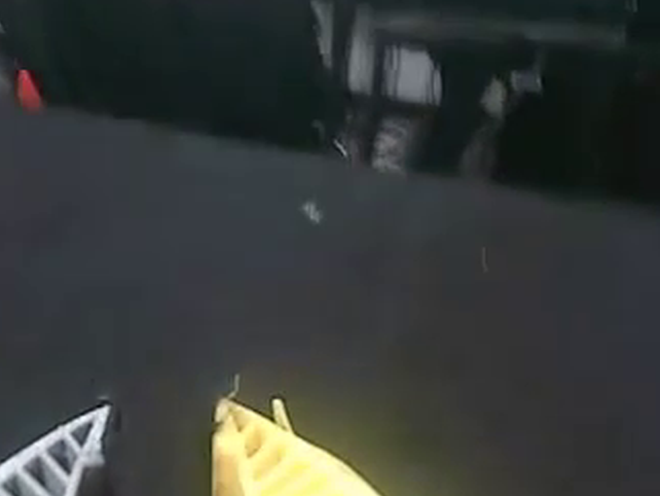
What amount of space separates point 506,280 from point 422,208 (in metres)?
0.060

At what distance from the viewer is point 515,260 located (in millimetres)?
398

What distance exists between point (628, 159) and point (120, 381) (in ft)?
4.777

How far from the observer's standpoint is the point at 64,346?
32.7cm

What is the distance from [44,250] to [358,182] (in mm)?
151

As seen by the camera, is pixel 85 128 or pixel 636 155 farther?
pixel 636 155

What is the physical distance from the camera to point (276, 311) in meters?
0.355

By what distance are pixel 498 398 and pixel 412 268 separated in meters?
0.079

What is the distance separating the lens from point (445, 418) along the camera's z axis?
31.4cm

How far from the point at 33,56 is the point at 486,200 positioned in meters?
0.464

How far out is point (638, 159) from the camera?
1635 mm

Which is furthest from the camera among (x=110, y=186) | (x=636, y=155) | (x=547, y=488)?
(x=636, y=155)

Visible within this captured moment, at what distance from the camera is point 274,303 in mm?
359

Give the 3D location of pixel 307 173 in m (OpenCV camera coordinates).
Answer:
(-0.011, -0.035, 0.449)

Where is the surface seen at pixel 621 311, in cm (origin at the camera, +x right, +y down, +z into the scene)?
(11.0, 2.4, 37.3)

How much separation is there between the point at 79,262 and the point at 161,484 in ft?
0.413

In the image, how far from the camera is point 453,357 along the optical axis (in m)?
0.341

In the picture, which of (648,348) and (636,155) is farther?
(636,155)

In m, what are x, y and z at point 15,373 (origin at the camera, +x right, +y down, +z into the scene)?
(-0.108, 0.043, 0.313)

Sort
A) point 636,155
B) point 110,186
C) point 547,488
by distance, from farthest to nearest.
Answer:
point 636,155, point 110,186, point 547,488

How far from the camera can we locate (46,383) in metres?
0.310

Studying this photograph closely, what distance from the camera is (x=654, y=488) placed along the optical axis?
296 mm

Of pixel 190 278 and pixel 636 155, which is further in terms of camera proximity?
pixel 636 155
